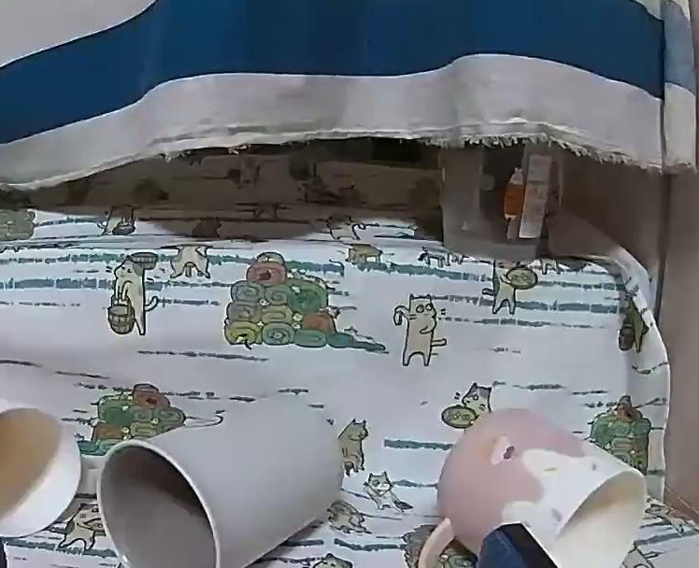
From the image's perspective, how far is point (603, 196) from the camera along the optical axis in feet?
1.608

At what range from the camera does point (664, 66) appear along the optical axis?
35.3 centimetres

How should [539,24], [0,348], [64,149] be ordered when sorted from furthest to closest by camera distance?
[64,149] > [0,348] > [539,24]

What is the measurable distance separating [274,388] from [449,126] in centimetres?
21.3

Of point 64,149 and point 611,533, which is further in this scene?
point 64,149

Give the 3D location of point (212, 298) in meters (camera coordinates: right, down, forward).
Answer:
(-0.090, 0.009, 0.372)

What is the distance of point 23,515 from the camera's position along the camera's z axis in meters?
0.274

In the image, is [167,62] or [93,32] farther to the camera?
[93,32]

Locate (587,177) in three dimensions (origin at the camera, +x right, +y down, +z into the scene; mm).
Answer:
(228, -105, 509)

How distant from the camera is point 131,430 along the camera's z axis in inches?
15.15

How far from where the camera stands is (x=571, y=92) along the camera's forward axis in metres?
0.330

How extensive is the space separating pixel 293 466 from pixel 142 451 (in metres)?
0.074

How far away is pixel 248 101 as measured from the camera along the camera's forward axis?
1.117 feet

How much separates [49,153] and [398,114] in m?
0.269

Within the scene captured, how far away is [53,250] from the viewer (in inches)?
14.13

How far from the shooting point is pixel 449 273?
400 millimetres

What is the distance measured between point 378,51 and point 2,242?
31.9cm

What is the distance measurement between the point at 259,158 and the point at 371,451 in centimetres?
28.7

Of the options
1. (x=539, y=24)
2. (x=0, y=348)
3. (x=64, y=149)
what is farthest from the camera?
(x=64, y=149)

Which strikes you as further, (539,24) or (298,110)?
(298,110)

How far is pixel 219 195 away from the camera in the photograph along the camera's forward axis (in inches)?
20.29

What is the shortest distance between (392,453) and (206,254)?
19.6cm

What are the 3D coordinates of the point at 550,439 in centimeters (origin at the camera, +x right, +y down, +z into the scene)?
(10.3, 7.3, 26.8)
